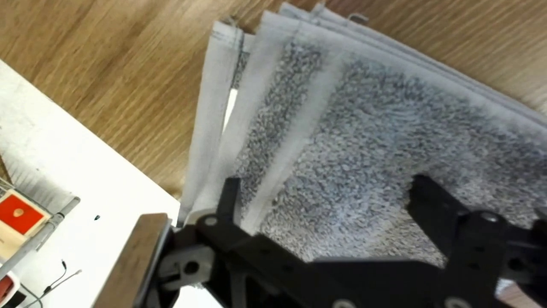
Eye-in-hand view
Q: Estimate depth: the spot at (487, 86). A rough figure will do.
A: 15 cm
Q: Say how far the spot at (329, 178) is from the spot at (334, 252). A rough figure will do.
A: 5 cm
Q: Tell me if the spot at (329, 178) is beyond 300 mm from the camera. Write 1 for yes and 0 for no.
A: 0
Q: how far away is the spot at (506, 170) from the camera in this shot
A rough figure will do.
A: 15 cm
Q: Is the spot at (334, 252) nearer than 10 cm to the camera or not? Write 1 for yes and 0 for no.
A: 0
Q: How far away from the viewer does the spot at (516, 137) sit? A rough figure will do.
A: 15 cm
